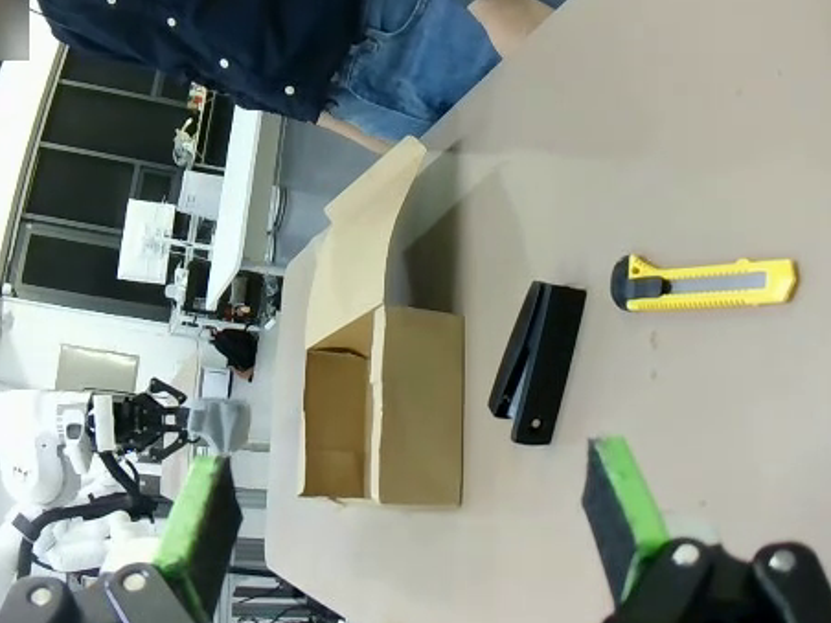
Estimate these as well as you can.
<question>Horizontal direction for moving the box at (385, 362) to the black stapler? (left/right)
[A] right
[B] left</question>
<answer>A</answer>
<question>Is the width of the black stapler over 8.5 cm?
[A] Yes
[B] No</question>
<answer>B</answer>
